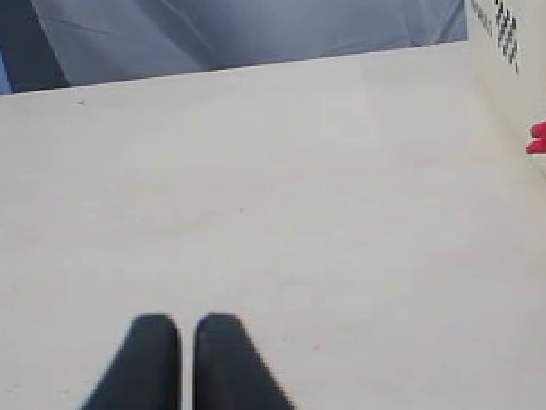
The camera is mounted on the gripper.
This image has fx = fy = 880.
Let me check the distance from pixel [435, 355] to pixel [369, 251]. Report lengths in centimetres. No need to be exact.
8 centimetres

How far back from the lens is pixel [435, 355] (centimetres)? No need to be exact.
40 centimetres

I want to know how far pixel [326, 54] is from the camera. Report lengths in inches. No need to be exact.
34 inches

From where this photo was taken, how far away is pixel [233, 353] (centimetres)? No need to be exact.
10 centimetres

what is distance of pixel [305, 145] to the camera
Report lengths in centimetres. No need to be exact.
57 centimetres

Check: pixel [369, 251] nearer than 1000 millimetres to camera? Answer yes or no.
Yes

